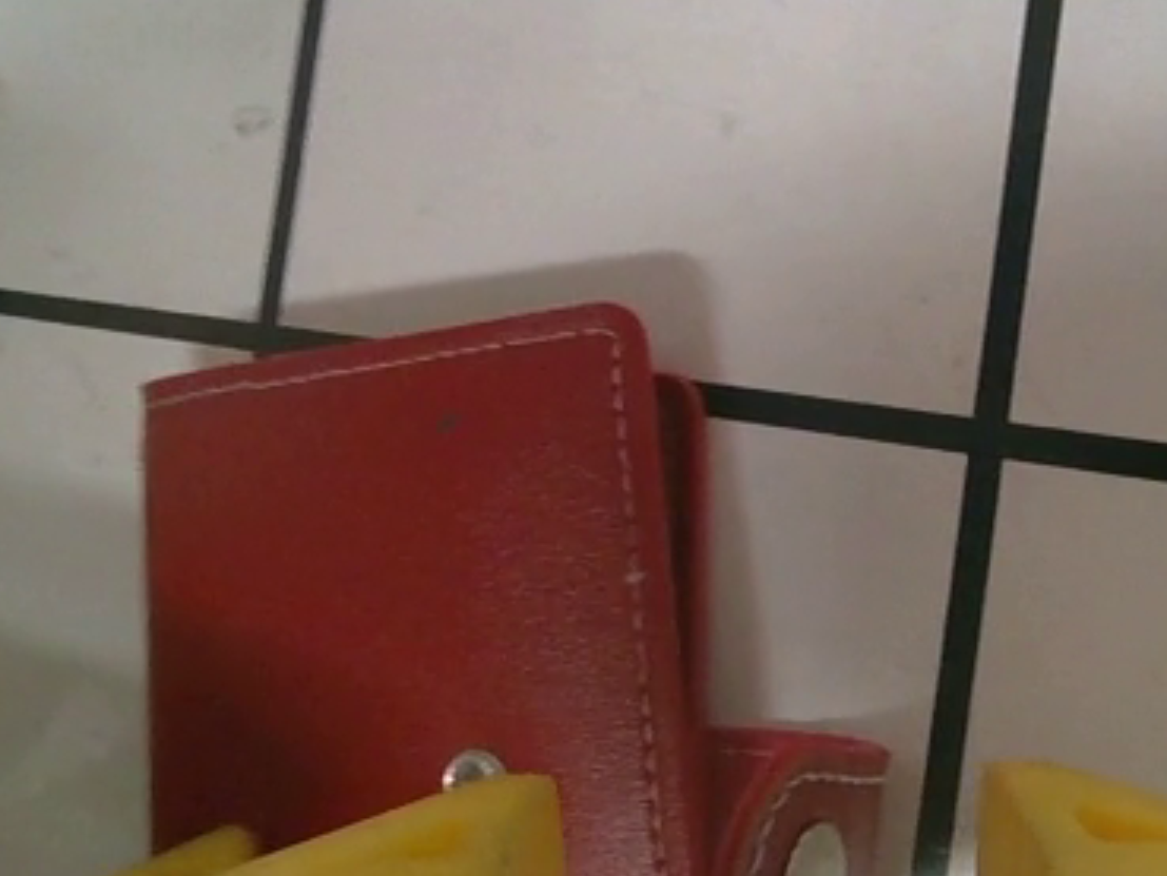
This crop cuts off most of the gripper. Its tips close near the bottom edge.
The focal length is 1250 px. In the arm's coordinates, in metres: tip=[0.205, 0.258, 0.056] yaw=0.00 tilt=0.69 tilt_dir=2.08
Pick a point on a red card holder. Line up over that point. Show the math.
Red card holder: at (428, 545)
Where the gripper would land: (922, 741)
Offset right in the image ≈ -0.052 m
Offset up in the image ≈ 0.022 m
Image right, in the arm's axes = (cos(yaw), sin(yaw)) = (cos(0.00), sin(0.00)) = (1.000, 0.000)
Image up, in the arm's axes = (-sin(yaw), cos(yaw)) = (0.000, 1.000)
Move = offset right × image right + offset up × image up = -0.052 × (1.000, 0.000) + 0.022 × (0.000, 1.000) = (-0.052, 0.022) m
New position = tip + move = (0.205, 0.258) + (-0.052, 0.022) = (0.153, 0.280) m
Distance to move = √((-0.052)² + 0.022²) = 0.056 m
Lined up already (within 0.02 m)? 0.056 ≥ 0.02, so no
